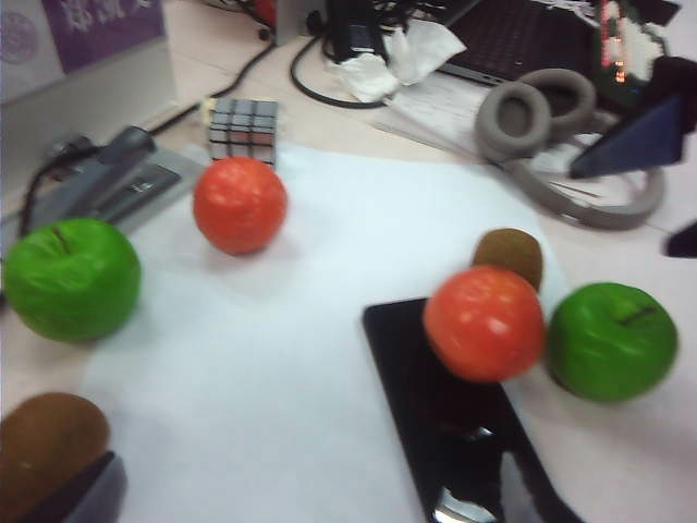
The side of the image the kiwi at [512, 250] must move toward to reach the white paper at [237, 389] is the left.
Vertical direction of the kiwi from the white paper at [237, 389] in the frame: up
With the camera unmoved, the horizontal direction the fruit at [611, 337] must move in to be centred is left.
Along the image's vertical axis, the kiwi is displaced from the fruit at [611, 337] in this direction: up.
